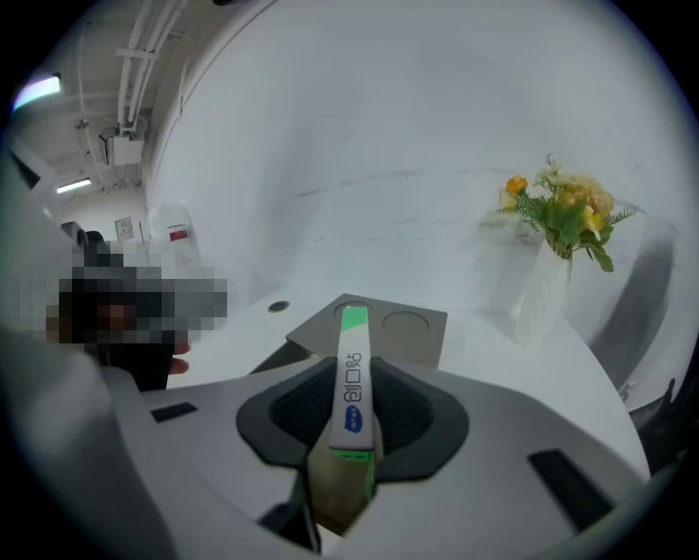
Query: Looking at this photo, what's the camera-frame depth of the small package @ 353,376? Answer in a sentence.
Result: It's roughly 3.8 in from the lens.
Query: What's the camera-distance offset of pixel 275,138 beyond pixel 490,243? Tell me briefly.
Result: 3.8 in behind.
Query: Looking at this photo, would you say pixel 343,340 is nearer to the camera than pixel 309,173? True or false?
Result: true
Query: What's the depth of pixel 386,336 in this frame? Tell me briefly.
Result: Close to 9.4 in.
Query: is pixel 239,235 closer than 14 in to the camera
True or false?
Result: false
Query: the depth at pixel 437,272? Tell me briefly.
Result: Looks like 13.5 in.
